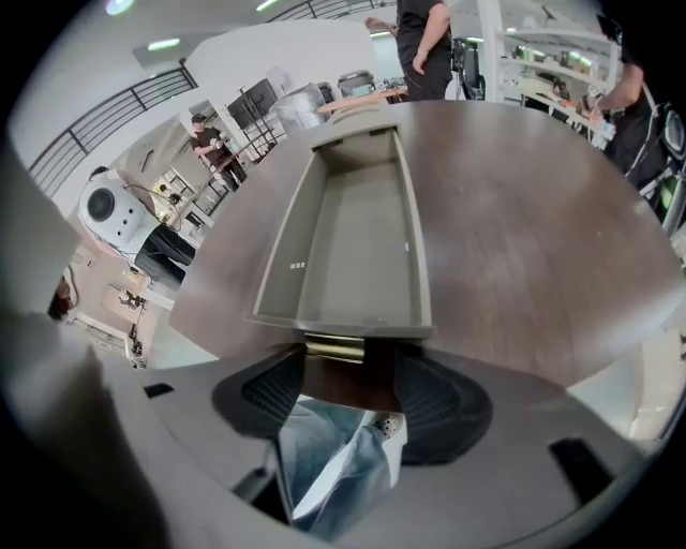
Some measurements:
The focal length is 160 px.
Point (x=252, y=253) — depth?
about 22.1 cm
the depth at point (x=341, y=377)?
about 11.5 cm
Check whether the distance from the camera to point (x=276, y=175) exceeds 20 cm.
yes
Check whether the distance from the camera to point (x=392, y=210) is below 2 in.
no
